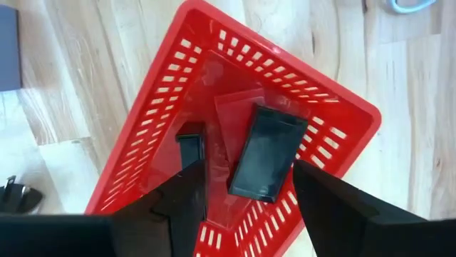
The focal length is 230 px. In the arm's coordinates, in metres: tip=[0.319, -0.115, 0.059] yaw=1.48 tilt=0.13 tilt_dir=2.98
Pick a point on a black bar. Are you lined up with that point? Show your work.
Black bar: pixel (267, 154)
Going straight down, the gripper lands at: (244, 145)
Error right in the image ≈ 0.015 m
Error up in the image ≈ -0.006 m
Image right, in the arm's axes = (cos(yaw), sin(yaw)) = (cos(1.48), sin(1.48)) = (0.091, 0.996)
Image up, in the arm's axes = (-sin(yaw), cos(yaw)) = (-0.996, 0.091)
Move = error right * image right + error up * image up = 0.015 * (0.091, 0.996) + (-0.006) * (-0.996, 0.091) = (0.007, 0.014) m
New position = tip + move = (0.319, -0.115) + (0.007, 0.014) = (0.326, -0.101) m
Length of the move = sqrt(0.007^2 + 0.014^2) = 0.016 m
Lined up (within 0.02 m)? 0.016 < 0.02, so yes
